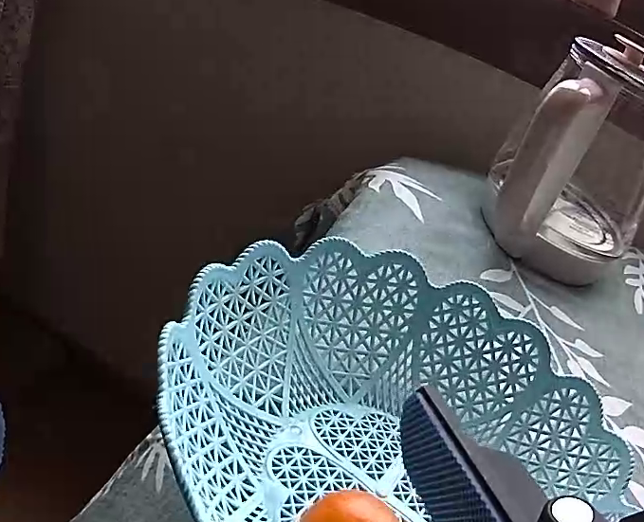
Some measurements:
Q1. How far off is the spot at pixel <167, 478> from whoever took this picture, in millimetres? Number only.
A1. 209

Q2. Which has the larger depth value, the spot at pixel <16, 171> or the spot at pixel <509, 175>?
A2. spot at pixel <16, 171>

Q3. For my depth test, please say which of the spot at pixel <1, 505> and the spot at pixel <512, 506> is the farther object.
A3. spot at pixel <1, 505>

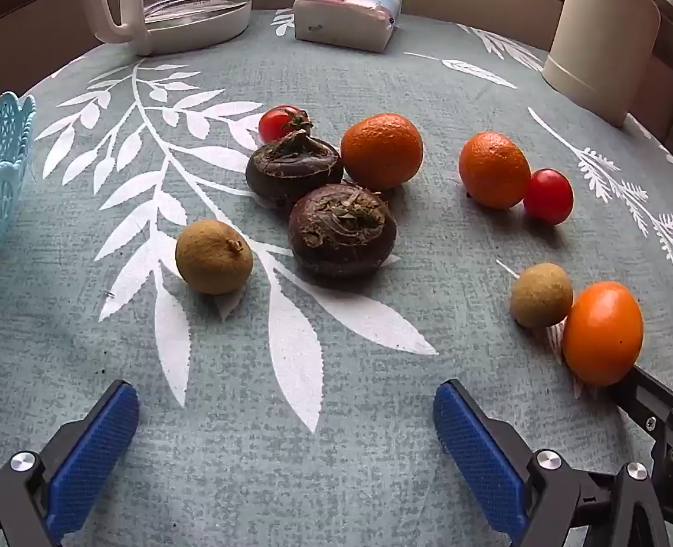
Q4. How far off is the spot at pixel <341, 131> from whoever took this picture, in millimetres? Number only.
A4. 204

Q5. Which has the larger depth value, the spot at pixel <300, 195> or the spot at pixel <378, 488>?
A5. spot at pixel <300, 195>

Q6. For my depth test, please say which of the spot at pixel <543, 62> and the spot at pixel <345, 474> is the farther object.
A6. spot at pixel <543, 62>

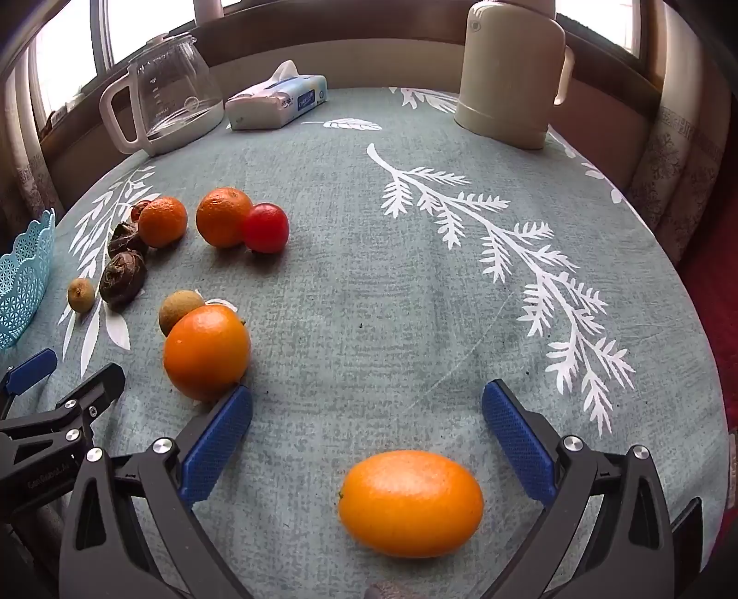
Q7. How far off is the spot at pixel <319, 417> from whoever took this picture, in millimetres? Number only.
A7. 105

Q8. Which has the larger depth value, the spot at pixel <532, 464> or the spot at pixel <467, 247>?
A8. spot at pixel <467, 247>

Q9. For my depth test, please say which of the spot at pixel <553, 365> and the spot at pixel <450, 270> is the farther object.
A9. spot at pixel <450, 270>

